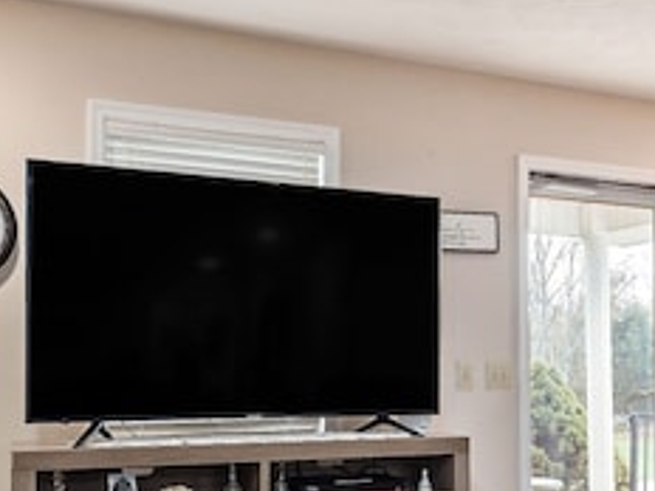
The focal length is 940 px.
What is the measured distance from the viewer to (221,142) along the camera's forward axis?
12.1 ft

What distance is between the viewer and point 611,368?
14.6 feet

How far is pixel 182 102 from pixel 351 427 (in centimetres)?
137

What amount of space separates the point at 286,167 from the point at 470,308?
0.96 meters

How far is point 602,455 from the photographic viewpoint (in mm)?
4433

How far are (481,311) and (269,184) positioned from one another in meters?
1.13

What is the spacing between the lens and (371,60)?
12.9 feet

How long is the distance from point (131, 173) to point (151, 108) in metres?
0.45

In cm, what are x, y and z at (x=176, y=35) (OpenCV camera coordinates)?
(-54, -76, 368)

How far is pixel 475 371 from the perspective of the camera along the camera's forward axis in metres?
3.91

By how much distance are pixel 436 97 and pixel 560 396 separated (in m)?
1.53

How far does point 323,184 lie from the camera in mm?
3774

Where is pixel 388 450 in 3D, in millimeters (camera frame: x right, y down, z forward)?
(217, 719, 3213)

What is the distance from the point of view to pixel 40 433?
3320mm

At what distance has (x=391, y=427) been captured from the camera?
3587mm

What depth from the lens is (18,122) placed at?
135 inches

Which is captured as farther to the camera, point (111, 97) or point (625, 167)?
point (625, 167)

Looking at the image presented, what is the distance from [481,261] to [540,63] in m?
0.86

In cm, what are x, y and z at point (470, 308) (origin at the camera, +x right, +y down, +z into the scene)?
(61, 27, 393)
